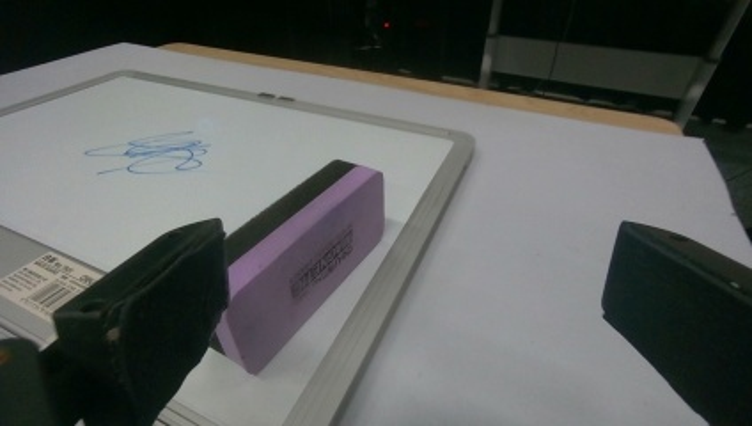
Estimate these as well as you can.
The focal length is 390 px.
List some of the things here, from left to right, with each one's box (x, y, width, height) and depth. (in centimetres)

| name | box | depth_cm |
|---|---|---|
| whiteboard | [0, 71, 472, 353] | 29.8 |
| purple whiteboard eraser | [216, 160, 169, 215] | 16.1 |

